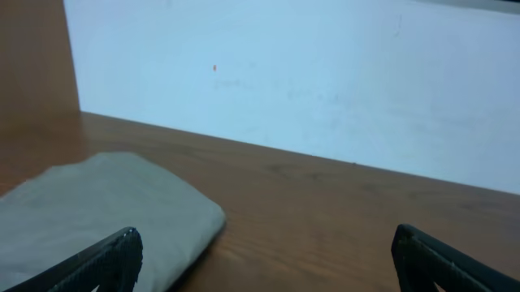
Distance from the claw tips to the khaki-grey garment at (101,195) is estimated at 28.4 centimeters.
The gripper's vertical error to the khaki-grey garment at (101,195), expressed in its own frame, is 11.5 centimeters down.
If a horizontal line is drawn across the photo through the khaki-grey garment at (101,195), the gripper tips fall below it.
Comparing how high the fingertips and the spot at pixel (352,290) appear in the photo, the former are higher.
